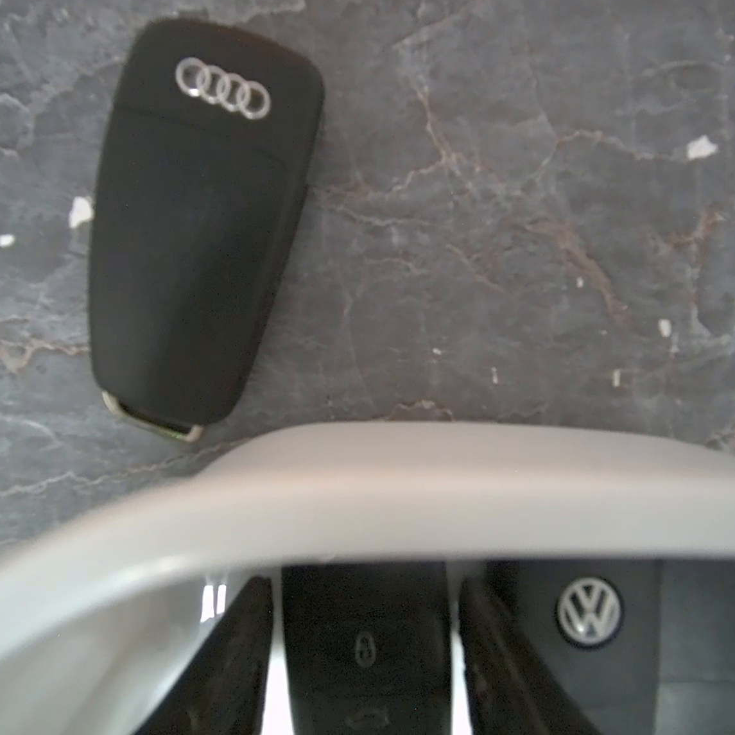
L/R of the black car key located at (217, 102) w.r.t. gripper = Left
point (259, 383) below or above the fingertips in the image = Above
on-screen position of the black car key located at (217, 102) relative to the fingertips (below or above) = Above
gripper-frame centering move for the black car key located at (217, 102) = 2.7 cm to the left and 9.0 cm up
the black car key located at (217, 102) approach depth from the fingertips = 2.0 cm
